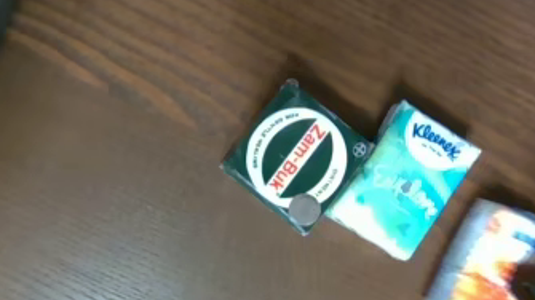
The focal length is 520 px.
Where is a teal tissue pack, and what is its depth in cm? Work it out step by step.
Location: (390, 205)
Edge pixels: (366, 239), (440, 125)
Span in pixels = sqrt((440 - 366)**2 + (239 - 125)**2) = 136 px
Real span ~ 7.3 cm
Distance from the camera = focal length * real span / span in pixels = 520 * 7.3 / 136 = 27.9 cm
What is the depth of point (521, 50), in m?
0.304
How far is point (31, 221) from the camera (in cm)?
31.5
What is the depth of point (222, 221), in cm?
31.3
